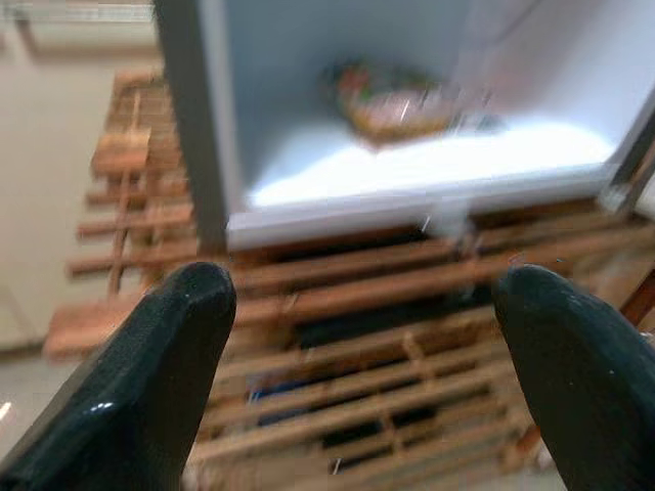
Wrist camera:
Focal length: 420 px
Q: What's the z-distance of the spot at pixel (522, 322) from the camera in cm? Roughly is fine.
A: 9 centimetres
Q: Give the depth of the spot at pixel (450, 108) relative to the camera. I need it in cm. Roughly is fine.
A: 42 centimetres
Q: Can you estimate how far the spot at pixel (559, 428) is from the spot at pixel (211, 92) in cm? Roughly is fine.
A: 23 centimetres
Q: I want to know how far the spot at pixel (480, 37) is from the spot at pixel (450, 108). I need it in cm. Roughly is fine.
A: 11 centimetres
